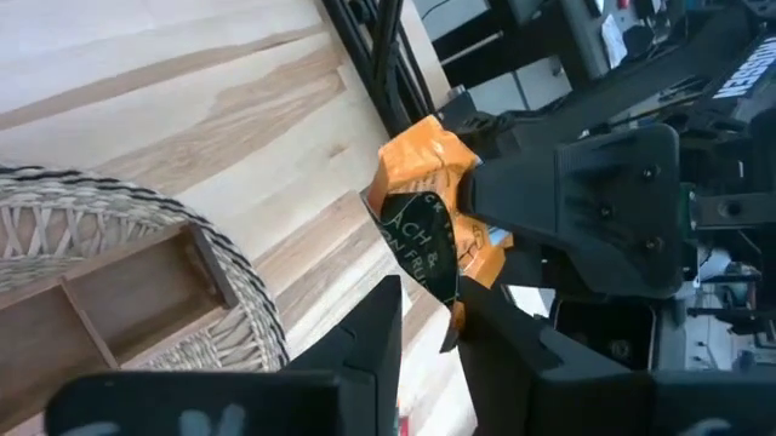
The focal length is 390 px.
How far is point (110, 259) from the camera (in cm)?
25.6
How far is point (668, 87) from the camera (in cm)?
40.8
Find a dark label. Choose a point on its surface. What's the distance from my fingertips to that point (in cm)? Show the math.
Where the fingertips would meet: pixel (427, 287), depth ≈ 10.9 cm
Dark label: pixel (422, 242), depth ≈ 10.2 cm
Forward = object depth - fingertip depth = 10.2 - 10.9 = -0.7 cm
Right of the fingertips ≈ -0.2 cm
Down from the fingertips ≈ -1.3 cm
Total distance = sqrt(forward^2 + right^2 + down^2) = sqrt((-0.7)^2 + (-0.2)^2 + (-1.3)^2) = 1.5 cm
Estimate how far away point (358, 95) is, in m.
0.50
